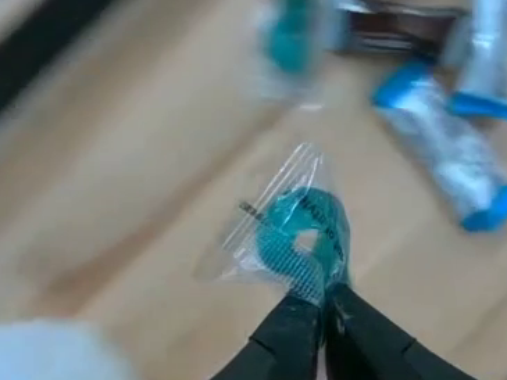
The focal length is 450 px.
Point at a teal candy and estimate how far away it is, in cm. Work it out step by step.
Location: (288, 43)
Opposite edges: (268, 33), (309, 33)
Size in the image = 309 − 268 = 41 px
Real size ≈ 2.0 cm
Distance from the camera = focal length × real size / size in the image = 450 × 2.0 / 41 = 22.0 cm
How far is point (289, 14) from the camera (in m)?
0.22
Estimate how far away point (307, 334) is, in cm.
7.6
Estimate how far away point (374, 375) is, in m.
0.07
